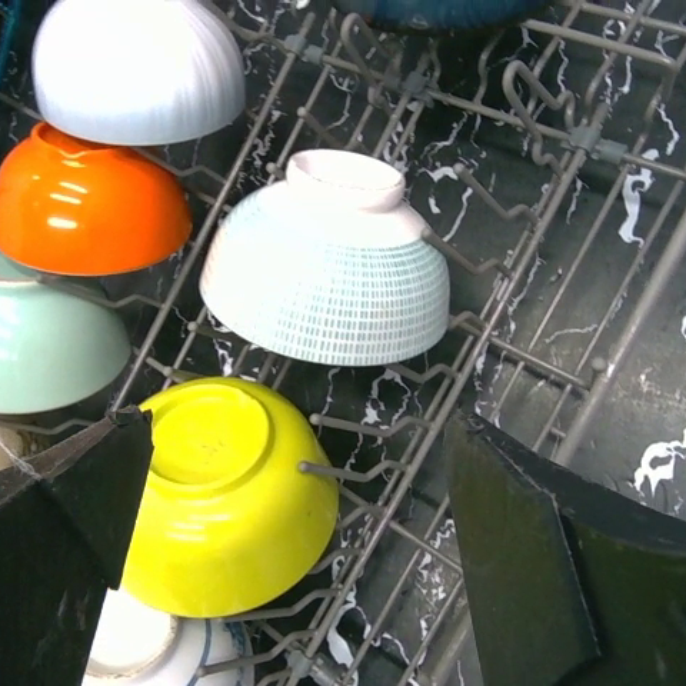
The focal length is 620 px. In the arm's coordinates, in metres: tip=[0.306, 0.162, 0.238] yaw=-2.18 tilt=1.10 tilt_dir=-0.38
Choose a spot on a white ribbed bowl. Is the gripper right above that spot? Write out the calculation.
White ribbed bowl: at (136, 57)
Going straight down, the gripper lands at: (463, 443)
Gap right in the image ≈ -0.132 m
Gap up in the image ≈ 0.193 m
Image right, in the arm's axes = (cos(yaw), sin(yaw)) = (cos(-2.18), sin(-2.18)) = (-0.572, -0.820)
Image up, in the arm's axes = (-sin(yaw), cos(yaw)) = (0.820, -0.572)
Move = gap right × image right + gap up × image up = -0.132 × (-0.572, -0.820) + 0.193 × (0.820, -0.572) = (0.234, -0.002) m
Goal = tip + move = (0.306, 0.162) + (0.234, -0.002) = (0.540, 0.160) m
Length of the move = √(0.234² + (-0.002)²) = 0.234 m
Lined up (within 0.02 m)? 0.234 ≥ 0.02, so no
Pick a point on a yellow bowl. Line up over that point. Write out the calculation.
Yellow bowl: at (237, 513)
Going straight down, the gripper lands at: (463, 443)
Gap right in the image ≈ -0.064 m
Gap up in the image ≈ -0.030 m
Image right, in the arm's axes = (cos(yaw), sin(yaw)) = (cos(-2.18), sin(-2.18)) = (-0.572, -0.820)
Image up, in the arm's axes = (-sin(yaw), cos(yaw)) = (0.820, -0.572)
Move = gap right × image right + gap up × image up = -0.064 × (-0.572, -0.820) + (-0.030) × (0.820, -0.572) = (0.012, 0.070) m
Goal = tip + move = (0.306, 0.162) + (0.012, 0.070) = (0.318, 0.232) m
Length of the move = √(0.012² + 0.070²) = 0.071 m
Lined up already (within 0.02 m)? 0.071 ≥ 0.02, so no
